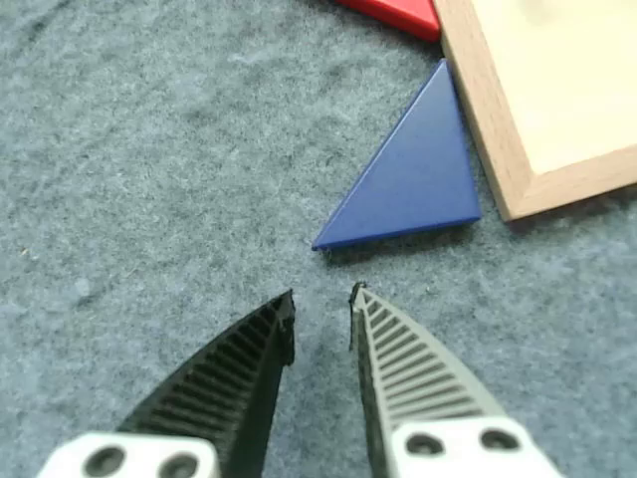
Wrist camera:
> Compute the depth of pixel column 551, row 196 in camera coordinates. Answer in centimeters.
12.1cm
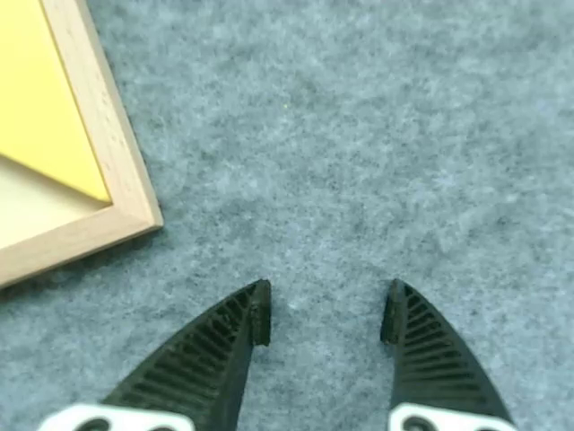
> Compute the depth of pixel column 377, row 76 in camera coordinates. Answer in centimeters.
12.2cm
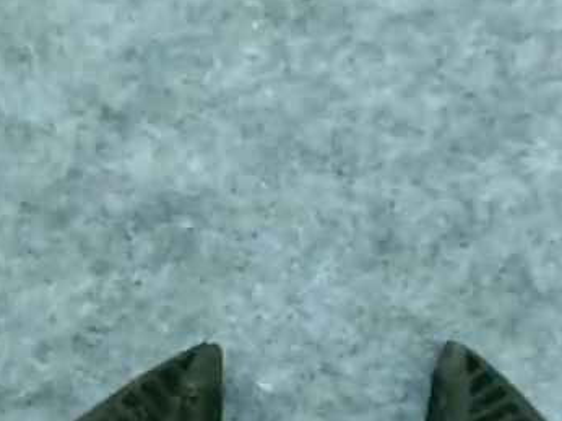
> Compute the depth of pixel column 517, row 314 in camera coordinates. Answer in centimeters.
12.2cm
